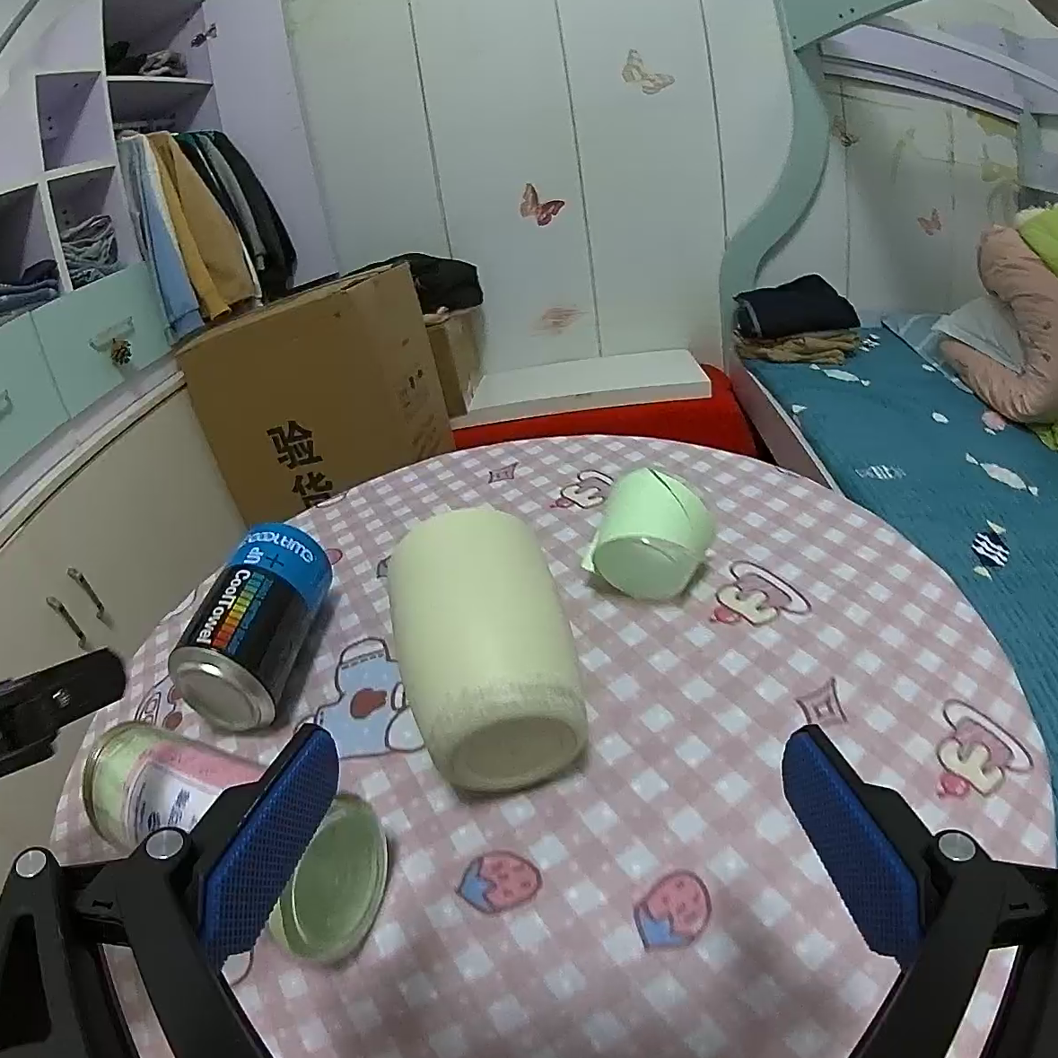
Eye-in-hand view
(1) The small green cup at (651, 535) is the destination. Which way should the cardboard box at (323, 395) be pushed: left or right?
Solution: right
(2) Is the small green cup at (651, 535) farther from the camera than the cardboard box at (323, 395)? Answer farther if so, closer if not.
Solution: closer
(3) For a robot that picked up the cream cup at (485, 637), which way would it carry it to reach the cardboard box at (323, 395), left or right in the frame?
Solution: left
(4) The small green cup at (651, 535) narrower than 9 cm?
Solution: Yes.
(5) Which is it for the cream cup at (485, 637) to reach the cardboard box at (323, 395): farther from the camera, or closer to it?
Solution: farther
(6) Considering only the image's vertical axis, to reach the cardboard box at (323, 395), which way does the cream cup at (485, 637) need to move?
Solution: up
